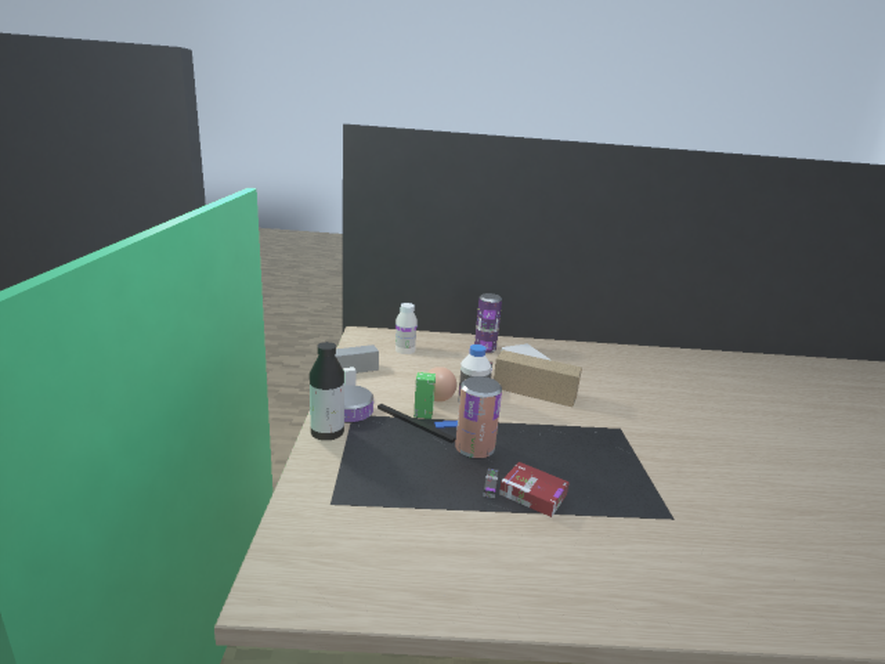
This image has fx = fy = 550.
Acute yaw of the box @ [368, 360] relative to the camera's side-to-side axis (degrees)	25 deg
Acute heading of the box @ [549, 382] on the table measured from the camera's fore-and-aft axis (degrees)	70 deg
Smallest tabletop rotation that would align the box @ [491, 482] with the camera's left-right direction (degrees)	79 deg
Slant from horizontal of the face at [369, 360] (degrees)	89 deg
